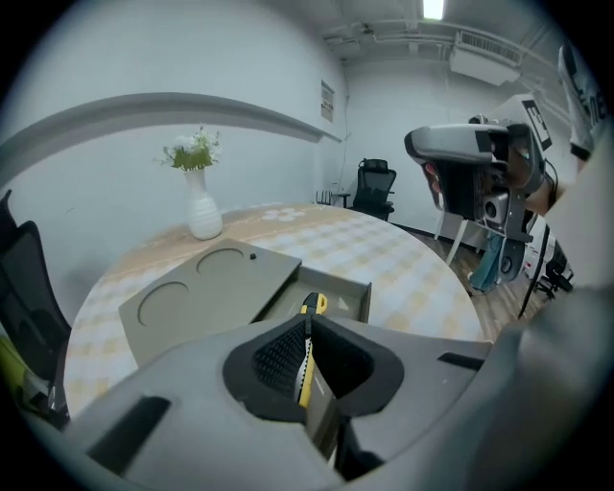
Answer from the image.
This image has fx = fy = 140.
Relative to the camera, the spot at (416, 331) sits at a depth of 15.2 centimetres.
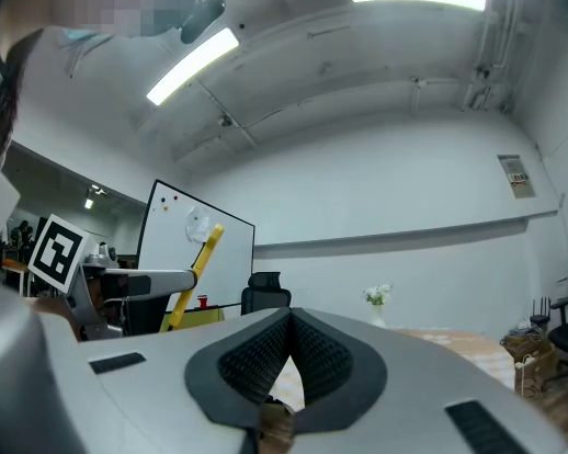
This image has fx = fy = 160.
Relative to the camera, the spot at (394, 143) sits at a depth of 149.8 centimetres.
